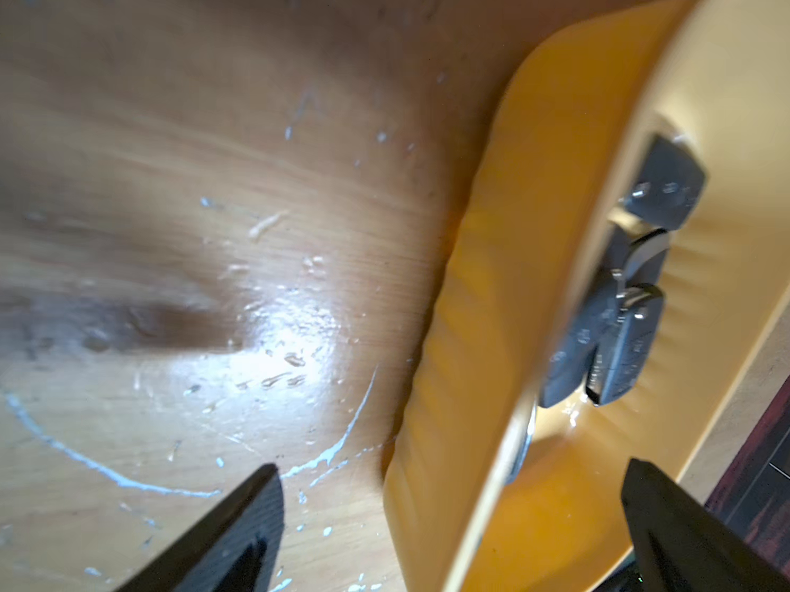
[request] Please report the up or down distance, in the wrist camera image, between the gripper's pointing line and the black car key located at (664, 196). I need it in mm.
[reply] up 43
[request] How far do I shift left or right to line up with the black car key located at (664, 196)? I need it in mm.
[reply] right 104
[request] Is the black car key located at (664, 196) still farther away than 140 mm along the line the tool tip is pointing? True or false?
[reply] false
